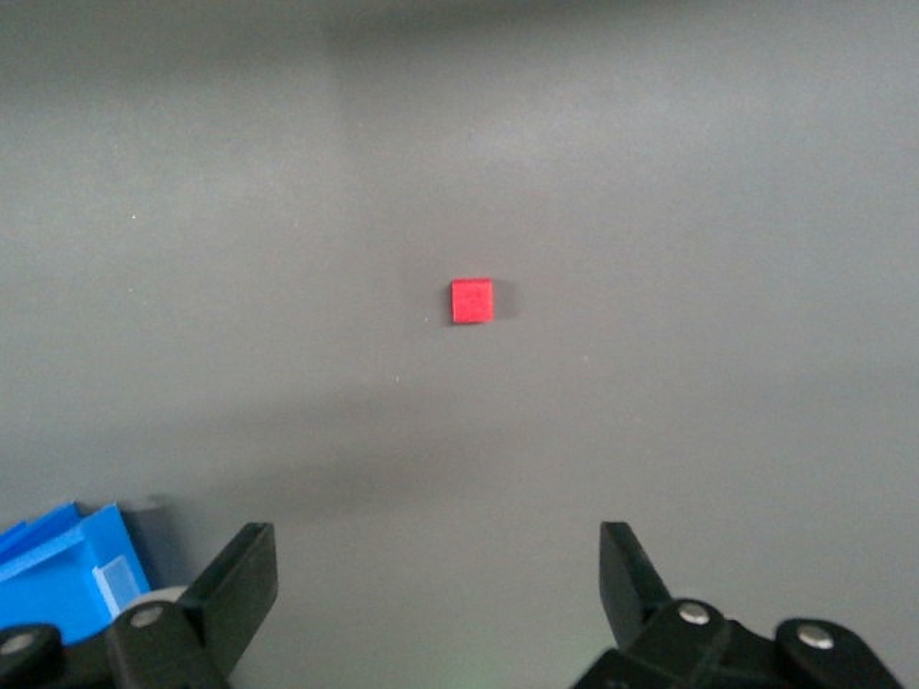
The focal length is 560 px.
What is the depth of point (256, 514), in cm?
59.1
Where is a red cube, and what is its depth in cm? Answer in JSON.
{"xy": [471, 300], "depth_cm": 53.2}
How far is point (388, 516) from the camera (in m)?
0.592
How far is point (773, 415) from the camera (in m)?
0.573
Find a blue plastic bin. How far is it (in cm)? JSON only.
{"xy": [66, 566], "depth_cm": 57.6}
